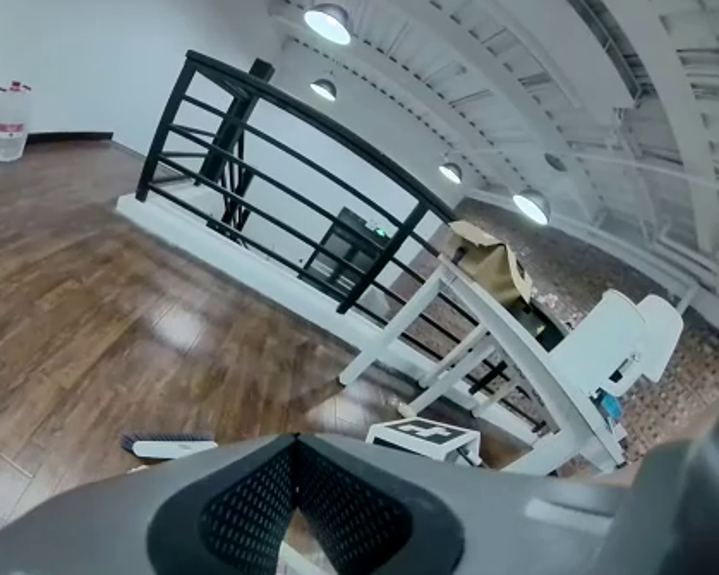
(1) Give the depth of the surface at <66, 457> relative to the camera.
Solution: It's about 270 mm away.
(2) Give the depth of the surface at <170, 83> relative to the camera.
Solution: It's about 2133 mm away.
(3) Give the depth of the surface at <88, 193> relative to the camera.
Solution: It's about 974 mm away.
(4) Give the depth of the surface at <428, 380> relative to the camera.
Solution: It's about 1778 mm away.
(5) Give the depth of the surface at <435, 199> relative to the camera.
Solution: It's about 1403 mm away.
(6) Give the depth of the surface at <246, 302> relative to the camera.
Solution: It's about 1240 mm away.
